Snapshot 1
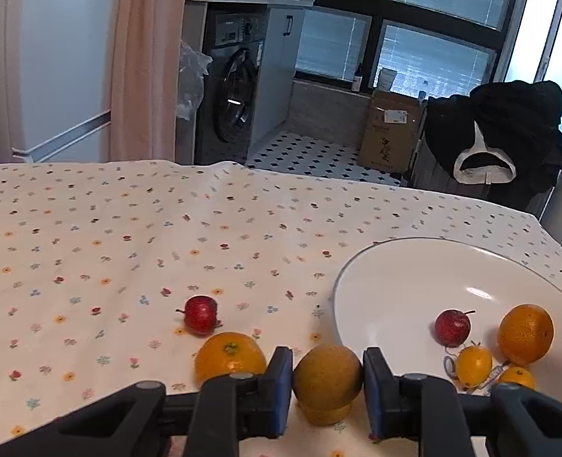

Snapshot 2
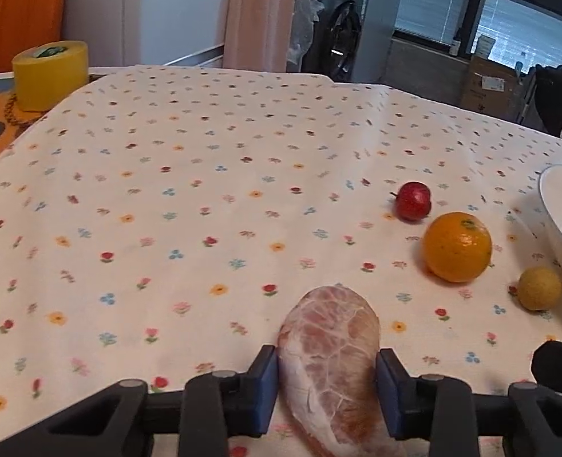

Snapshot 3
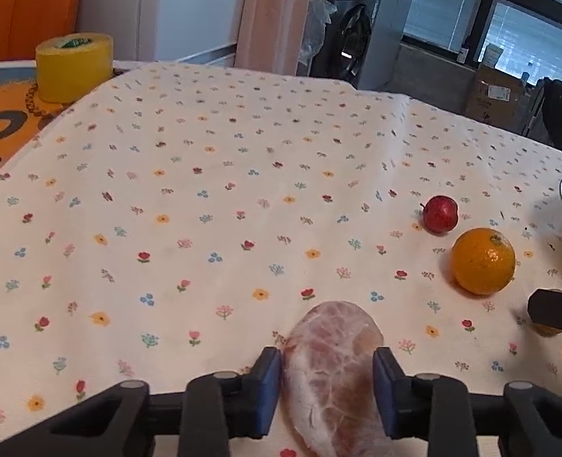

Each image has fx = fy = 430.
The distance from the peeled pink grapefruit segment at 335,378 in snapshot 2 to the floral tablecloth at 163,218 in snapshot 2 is 14.5 centimetres.
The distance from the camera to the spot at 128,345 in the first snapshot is 24.2 centimetres.
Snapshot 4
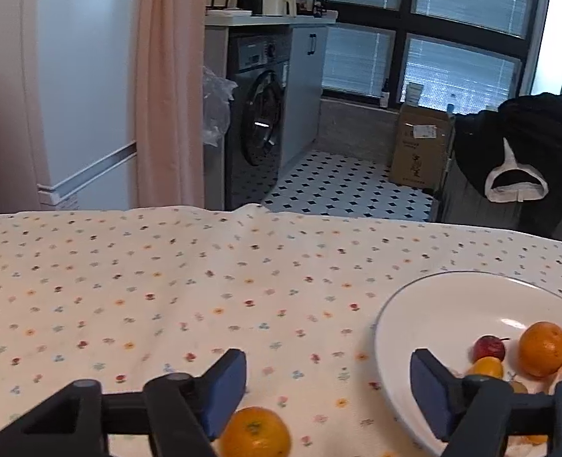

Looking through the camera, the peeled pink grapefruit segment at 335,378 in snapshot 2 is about 13.3 centimetres away.
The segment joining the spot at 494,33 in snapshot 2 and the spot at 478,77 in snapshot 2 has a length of 48.9 centimetres.
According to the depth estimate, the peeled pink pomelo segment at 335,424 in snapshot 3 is 12.7 centimetres from the camera.
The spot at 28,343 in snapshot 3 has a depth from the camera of 15.9 centimetres.
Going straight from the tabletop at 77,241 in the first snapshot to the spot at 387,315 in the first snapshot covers 25.2 centimetres.
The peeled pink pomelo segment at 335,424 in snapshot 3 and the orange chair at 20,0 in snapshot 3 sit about 107.2 centimetres from each other.
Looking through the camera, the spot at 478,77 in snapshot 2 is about 214.6 centimetres away.
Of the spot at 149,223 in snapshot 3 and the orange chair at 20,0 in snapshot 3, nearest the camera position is the spot at 149,223 in snapshot 3.
